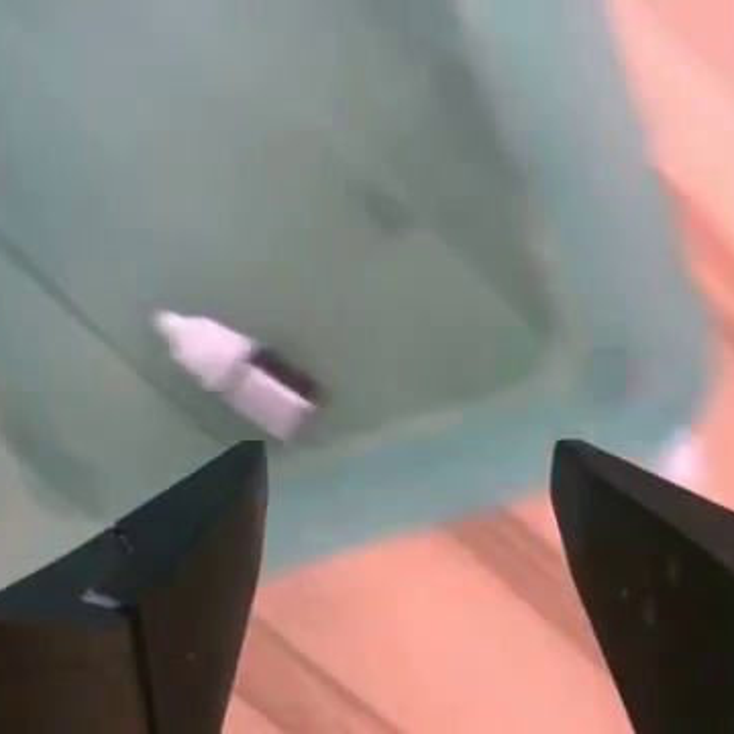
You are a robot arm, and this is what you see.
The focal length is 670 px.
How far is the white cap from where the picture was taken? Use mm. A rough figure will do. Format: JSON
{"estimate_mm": 199}

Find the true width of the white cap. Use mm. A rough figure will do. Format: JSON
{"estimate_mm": 20}

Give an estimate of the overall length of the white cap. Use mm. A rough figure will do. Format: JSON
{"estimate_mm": 55}

